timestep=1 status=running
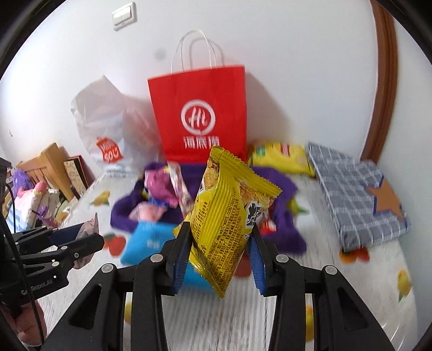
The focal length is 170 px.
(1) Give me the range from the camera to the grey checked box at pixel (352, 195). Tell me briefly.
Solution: 302 millimeters or so.
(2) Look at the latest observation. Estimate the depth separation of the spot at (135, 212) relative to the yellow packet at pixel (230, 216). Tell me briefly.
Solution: 214 millimeters behind.
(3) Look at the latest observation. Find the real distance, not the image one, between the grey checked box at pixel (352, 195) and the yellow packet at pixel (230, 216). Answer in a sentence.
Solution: It's about 385 millimeters.
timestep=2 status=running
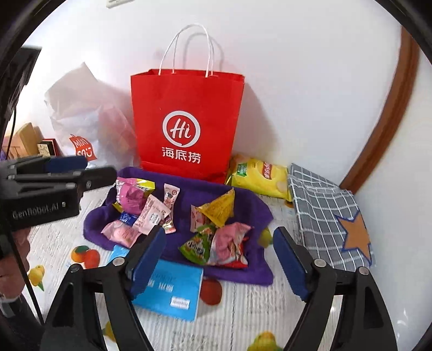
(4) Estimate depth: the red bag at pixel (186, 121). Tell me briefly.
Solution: Maybe 322 millimeters.
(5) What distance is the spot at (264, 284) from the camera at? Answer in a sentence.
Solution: It's about 255 millimeters away.
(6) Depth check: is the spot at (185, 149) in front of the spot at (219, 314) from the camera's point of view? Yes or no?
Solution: No
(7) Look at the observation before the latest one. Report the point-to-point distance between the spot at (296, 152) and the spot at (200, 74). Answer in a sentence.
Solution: The distance is about 324 millimeters.
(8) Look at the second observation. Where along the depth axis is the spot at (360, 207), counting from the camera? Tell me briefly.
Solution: Estimated at 417 millimeters.
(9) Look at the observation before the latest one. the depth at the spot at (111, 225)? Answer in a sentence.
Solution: The camera is 315 millimeters from the spot at (111, 225).
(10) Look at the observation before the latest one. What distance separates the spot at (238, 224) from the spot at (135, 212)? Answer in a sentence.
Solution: It comes to 279 millimeters.
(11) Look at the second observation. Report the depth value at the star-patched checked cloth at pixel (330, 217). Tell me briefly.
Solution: 380 millimeters from the camera.
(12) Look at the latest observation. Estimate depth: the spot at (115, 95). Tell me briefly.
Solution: Looks like 380 millimeters.
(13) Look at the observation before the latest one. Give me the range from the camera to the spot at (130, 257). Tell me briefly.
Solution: 201 millimeters.
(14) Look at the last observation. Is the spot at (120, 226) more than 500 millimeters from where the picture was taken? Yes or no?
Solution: No
